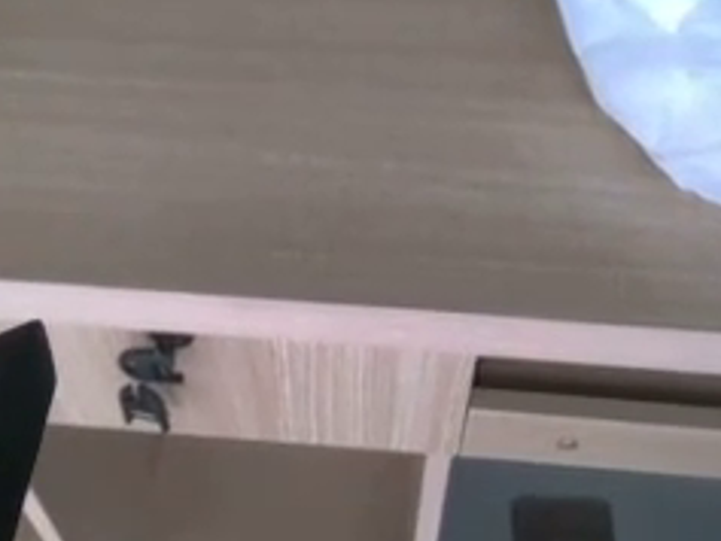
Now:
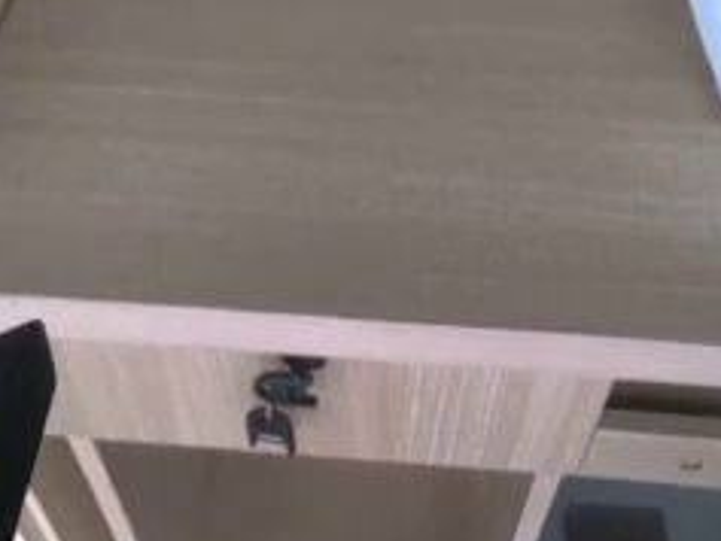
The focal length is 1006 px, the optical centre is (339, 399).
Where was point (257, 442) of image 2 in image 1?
[132, 420]
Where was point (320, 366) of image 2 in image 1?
[188, 343]
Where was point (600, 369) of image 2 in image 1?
[465, 346]
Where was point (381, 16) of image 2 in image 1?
[264, 1]
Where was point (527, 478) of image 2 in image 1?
[419, 460]
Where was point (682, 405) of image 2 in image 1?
[558, 384]
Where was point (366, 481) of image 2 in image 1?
[307, 471]
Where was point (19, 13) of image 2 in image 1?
out of view
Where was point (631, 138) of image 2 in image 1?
[498, 119]
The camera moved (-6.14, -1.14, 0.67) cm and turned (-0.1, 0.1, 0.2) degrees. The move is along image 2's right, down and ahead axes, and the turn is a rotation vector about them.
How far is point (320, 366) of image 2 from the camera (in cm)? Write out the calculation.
Match in image 1: (188, 343)
Lens distortion: small
Without the rotation = (188, 343) rotated by (0.1, -0.1, -0.2) degrees = (186, 342)
Parallax in x = 186 - 320 = -134 px
Pixels from centre = 186 - 339 = -153 px
Depth = (focal length × move right - pixels from centre × move ahead) / parallax = (1006 × (-6.14) - (-153) × 0.67) / (-134) = (-6176.84 - (-102.51)) / (-134) = -6074.33 / (-134) = 45.3 cm
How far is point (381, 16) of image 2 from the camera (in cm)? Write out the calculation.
Match in image 1: (264, 1)
Lens distortion: small
Without the rotation = (264, 1) rotated by (0.1, -0.1, -0.2) degrees = (261, -1)
Parallax in x = 261 - 381 = -120 px
Pixels from centre = 261 - 339 = -78 px
Depth = (focal length × move right - pixels from centre × move ahead) / parallax = (1006 × (-6.14) - (-78) × 0.67) / (-120) = (-6176.84 - (-52.26)) / (-120) = -6124.58 / (-120) = 51.0 cm
